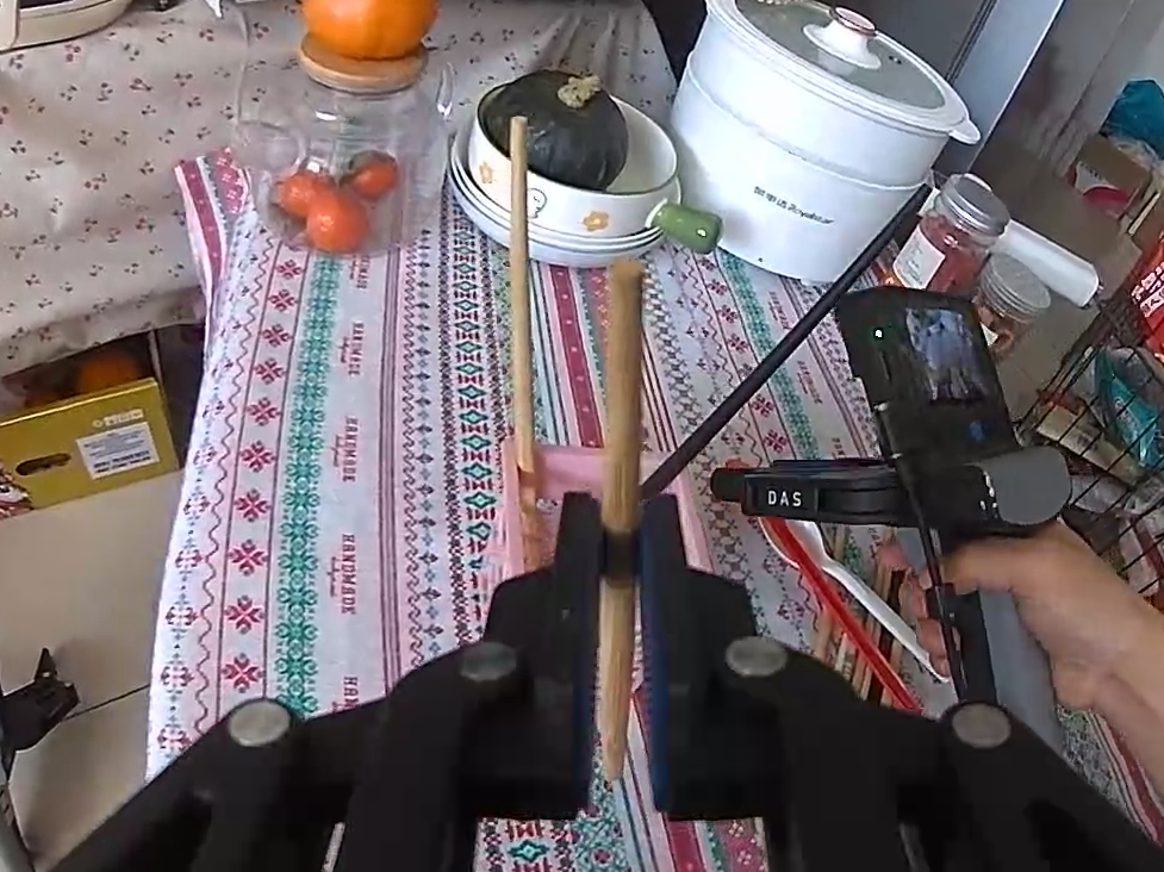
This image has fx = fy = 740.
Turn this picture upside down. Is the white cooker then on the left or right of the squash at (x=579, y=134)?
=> Left.
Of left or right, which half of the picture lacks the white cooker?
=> Left.
